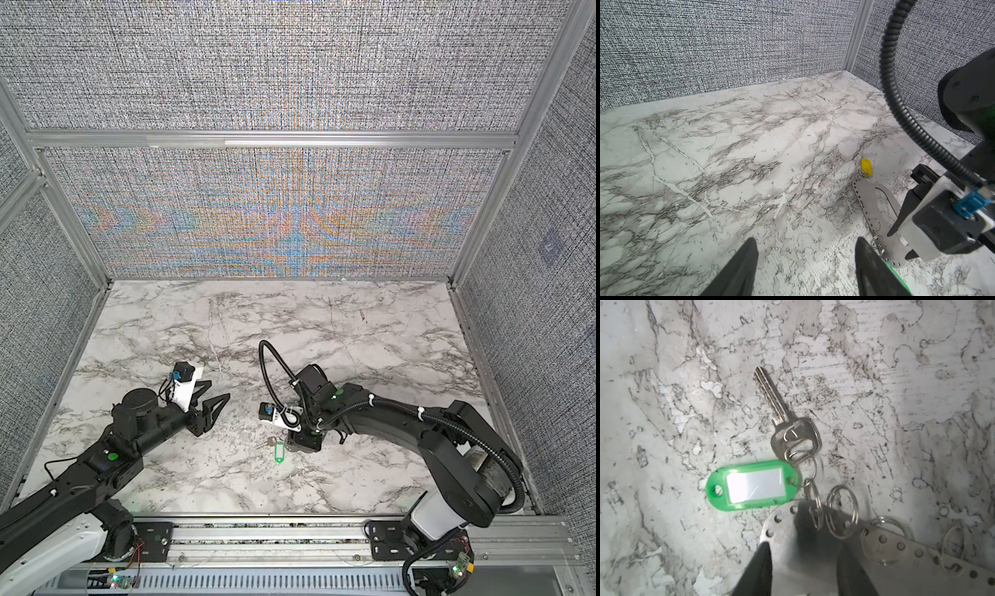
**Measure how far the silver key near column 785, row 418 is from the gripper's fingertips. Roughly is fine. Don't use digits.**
six centimetres

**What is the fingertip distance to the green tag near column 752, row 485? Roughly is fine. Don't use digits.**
four centimetres

